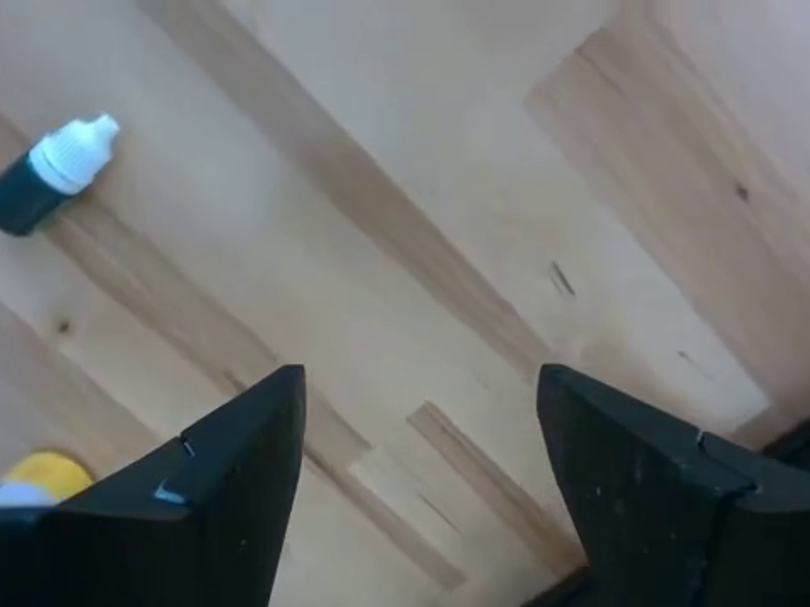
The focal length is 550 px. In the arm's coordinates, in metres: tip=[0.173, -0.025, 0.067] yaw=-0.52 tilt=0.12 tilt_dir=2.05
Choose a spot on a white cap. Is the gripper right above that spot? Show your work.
White cap: at (44, 176)
Spot straight below the gripper: (437, 296)
Offset right in the image ≈ -0.118 m
Offset up in the image ≈ 0.039 m
Image right, in the arm's axes = (cos(yaw), sin(yaw)) = (cos(-0.52), sin(-0.52)) = (0.868, -0.497)
Image up, in the arm's axes = (-sin(yaw), cos(yaw)) = (0.497, 0.868)
Move = offset right × image right + offset up × image up = -0.118 × (0.868, -0.497) + 0.039 × (0.497, 0.868) = (-0.083, 0.092) m
Target = tip + move = (0.173, -0.025) + (-0.083, 0.092) = (0.090, 0.067) m
Distance to move = √((-0.083)² + 0.092²) = 0.124 m
Lined up (within 0.02 m)? 0.124 ≥ 0.02, so no
